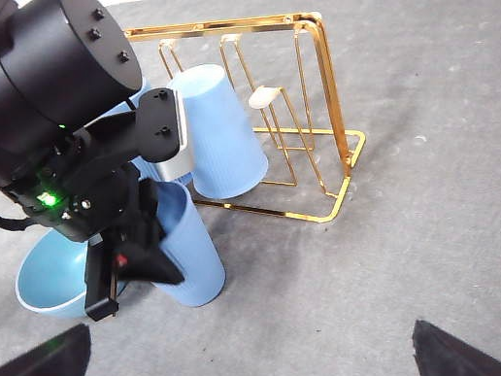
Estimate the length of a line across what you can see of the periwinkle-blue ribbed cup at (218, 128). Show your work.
Real size ≈ 12.4 cm
Endpoints: (202, 65), (236, 194)
Size in pixels = √((236 − 202)² + (194 − 65)²) = 133 px
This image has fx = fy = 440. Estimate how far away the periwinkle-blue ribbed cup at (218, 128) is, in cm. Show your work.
Depth = focal length × real size / size in pixels = 440 × 12.4 / 133 = 41.0 cm
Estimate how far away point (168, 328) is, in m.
0.423
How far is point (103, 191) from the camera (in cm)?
28.6
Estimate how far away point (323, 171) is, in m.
0.477
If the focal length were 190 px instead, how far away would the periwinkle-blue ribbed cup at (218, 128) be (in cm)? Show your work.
Depth = focal length × real size / size in pixels = 190 × 12.4 / 133 = 17.7 cm
